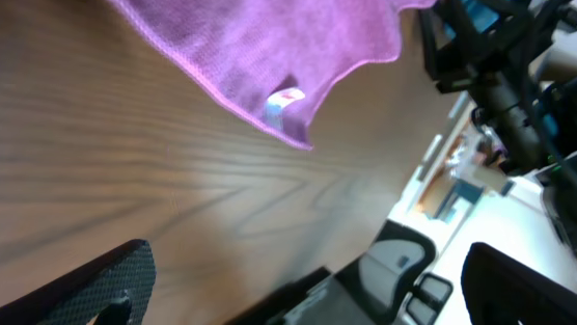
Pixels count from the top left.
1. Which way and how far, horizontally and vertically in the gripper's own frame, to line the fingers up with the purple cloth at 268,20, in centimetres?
2.1 cm left and 4.8 cm up
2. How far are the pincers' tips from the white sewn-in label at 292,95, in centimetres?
16.4 cm
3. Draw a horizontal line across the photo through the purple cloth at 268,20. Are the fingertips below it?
yes
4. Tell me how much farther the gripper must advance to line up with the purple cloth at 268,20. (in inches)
5.3 in
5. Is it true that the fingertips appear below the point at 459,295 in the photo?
no
